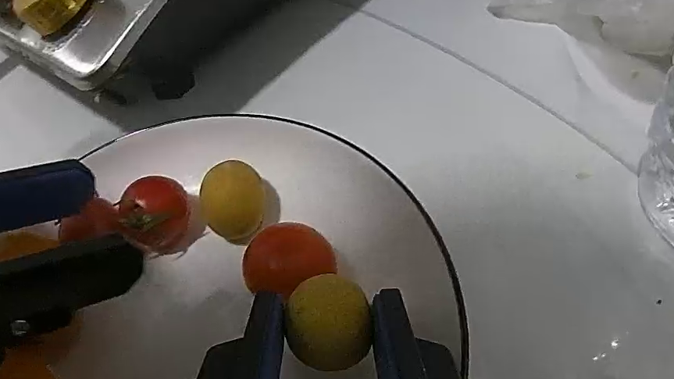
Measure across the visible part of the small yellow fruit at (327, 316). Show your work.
True span ~ 2.5 cm
Edge pixels: (326, 274), (330, 372)
Span in pixels = sqrt((330 - 326)**2 + (372 - 274)**2) = 98 px
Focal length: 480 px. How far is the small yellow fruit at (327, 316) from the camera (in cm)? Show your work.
Distance from the camera = focal length * true span / span in pixels = 480 * 2.5 / 98 = 12.2 cm
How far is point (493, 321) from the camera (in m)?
0.143
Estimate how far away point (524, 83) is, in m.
0.215
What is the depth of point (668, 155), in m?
0.135
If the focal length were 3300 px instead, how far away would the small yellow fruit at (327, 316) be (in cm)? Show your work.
Distance from the camera = focal length * true span / span in pixels = 3300 * 2.5 / 98 = 84.2 cm
